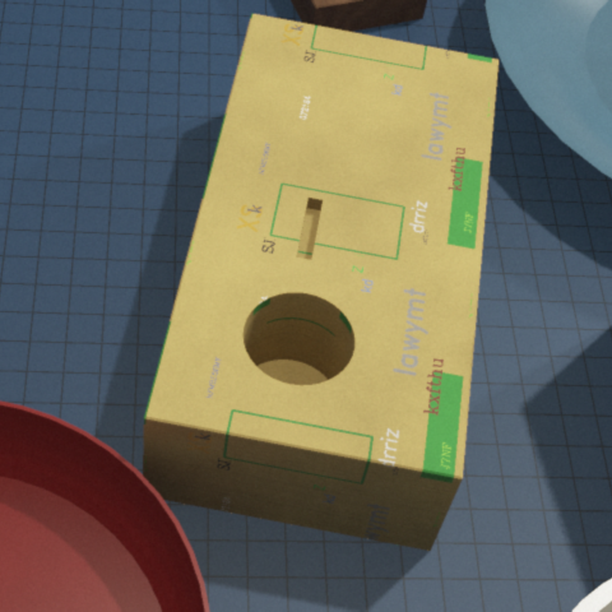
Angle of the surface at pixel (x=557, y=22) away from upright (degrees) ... 68
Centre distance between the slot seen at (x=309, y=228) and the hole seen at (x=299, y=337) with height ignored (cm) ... 4.0
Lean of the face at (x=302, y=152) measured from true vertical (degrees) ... 90
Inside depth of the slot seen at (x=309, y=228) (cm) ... 0.5
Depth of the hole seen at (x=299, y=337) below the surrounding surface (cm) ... 3.5
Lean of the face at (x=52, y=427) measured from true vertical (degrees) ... 4
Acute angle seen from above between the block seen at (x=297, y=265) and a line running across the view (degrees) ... 81
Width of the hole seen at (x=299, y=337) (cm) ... 3.1
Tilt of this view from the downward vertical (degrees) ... 37
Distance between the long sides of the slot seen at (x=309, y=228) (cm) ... 0.4
